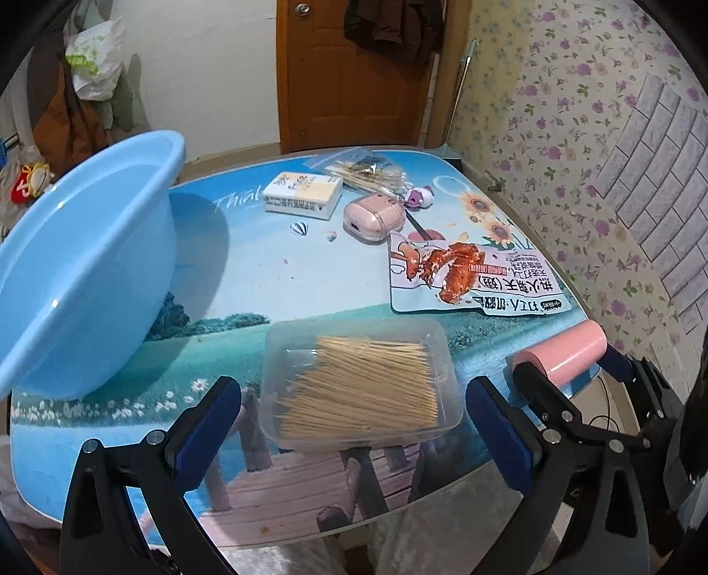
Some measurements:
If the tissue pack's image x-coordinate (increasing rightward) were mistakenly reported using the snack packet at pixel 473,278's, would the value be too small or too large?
too large
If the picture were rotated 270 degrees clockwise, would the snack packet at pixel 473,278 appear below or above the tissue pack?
above
